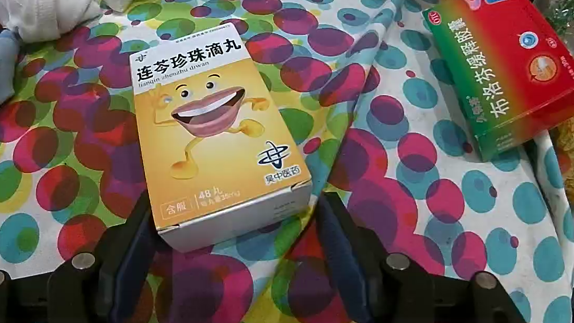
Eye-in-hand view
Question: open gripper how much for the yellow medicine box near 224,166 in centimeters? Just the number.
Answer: 5.0

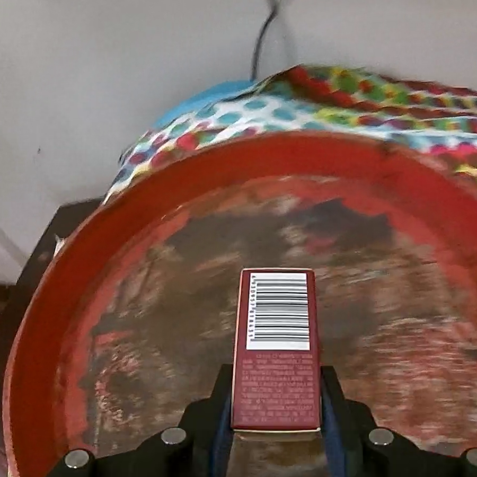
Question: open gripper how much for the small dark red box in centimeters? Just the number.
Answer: 2.8

